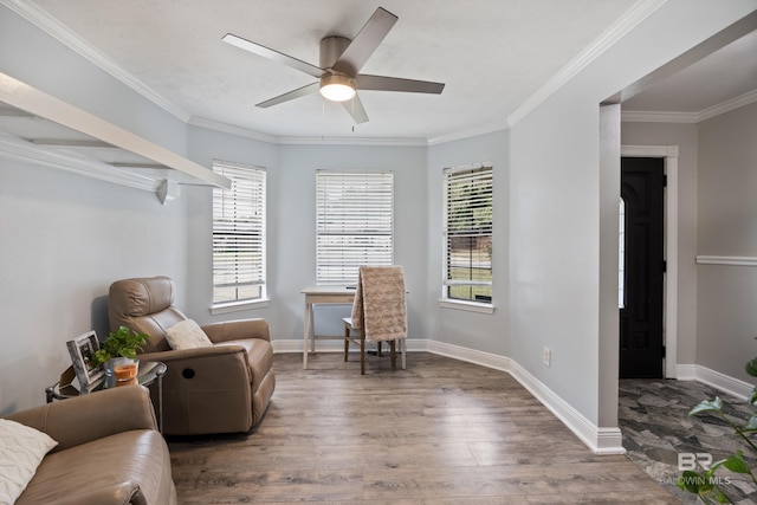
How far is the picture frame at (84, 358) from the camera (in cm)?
196.3
